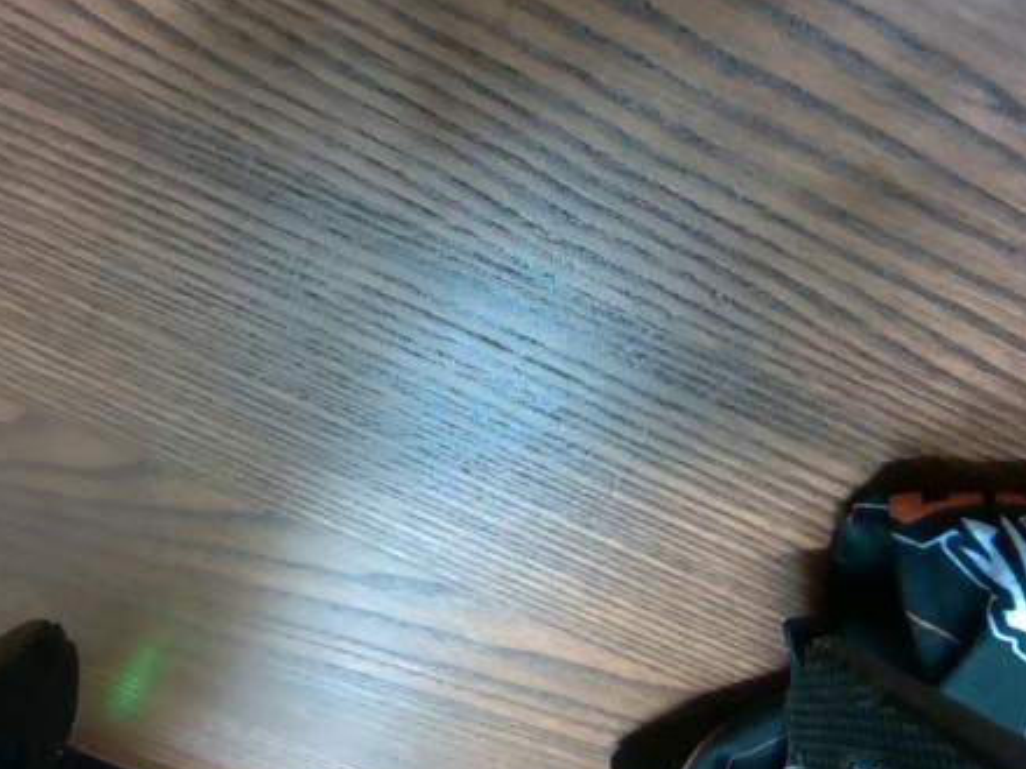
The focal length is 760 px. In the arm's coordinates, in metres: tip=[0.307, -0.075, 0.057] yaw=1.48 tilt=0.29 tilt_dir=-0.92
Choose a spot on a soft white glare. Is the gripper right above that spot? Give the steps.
Soft white glare: at (483, 327)
Where the gripper would land: (510, 371)
Offset right in the image ≈ -0.006 m
Offset up in the image ≈ 0.010 m
Image right, in the arm's axes = (cos(yaw), sin(yaw)) = (cos(1.48), sin(1.48)) = (0.091, 0.996)
Image up, in the arm's axes = (-sin(yaw), cos(yaw)) = (-0.996, 0.091)
Move = offset right × image right + offset up × image up = -0.006 × (0.091, 0.996) + 0.010 × (-0.996, 0.091) = (-0.011, -0.005) m
New position = tip + move = (0.307, -0.075) + (-0.011, -0.005) = (0.296, -0.080) m
Distance to move = √((-0.011)² + (-0.005)²) = 0.012 m
Lined up (within 0.02 m)? 0.012 < 0.02, so yes
